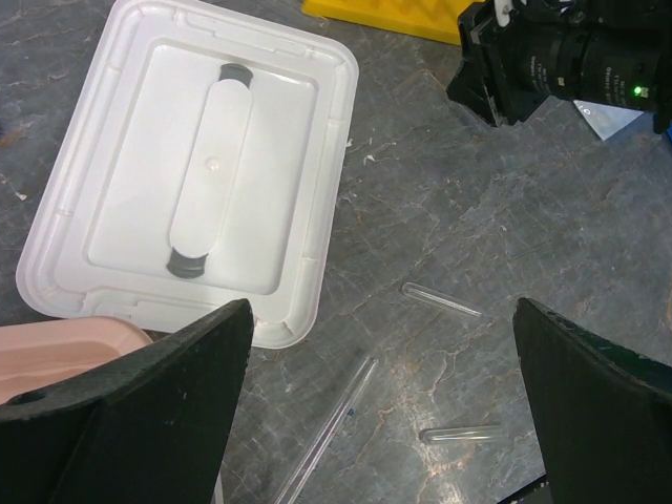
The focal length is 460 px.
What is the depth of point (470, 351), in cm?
41.5
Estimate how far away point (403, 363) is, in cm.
39.7
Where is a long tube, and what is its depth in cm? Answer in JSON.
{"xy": [329, 431], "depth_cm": 36.8}
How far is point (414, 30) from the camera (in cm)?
47.4
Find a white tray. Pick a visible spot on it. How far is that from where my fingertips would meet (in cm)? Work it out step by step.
Where the fingertips would meet: pixel (382, 310), depth: about 14.9 cm
White tray: pixel (72, 210), depth: about 35.3 cm
Ahead = object depth - fingertip depth = 35.3 - 14.9 = 20.4 cm
Right of the fingertips: about -24.6 cm
Down from the fingertips: about -5.2 cm
Distance = sqrt(ahead^2 + right^2 + down^2) = sqrt(20.4^2 + (-24.6)^2 + (-5.2)^2) = 32.4 cm
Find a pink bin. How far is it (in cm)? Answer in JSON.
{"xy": [30, 352], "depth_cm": 22.1}
